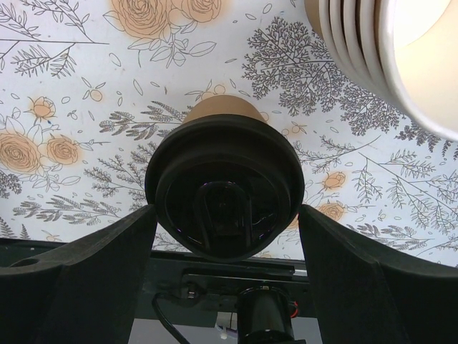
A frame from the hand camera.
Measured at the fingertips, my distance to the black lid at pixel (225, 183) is 0.023 m.
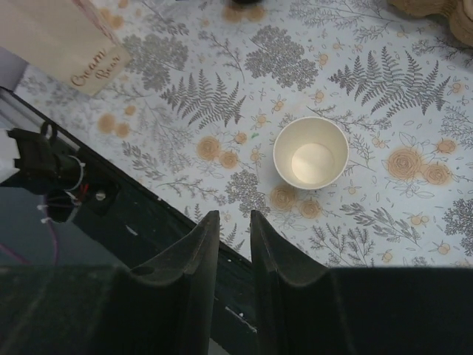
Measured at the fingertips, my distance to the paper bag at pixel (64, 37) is 0.449 m.
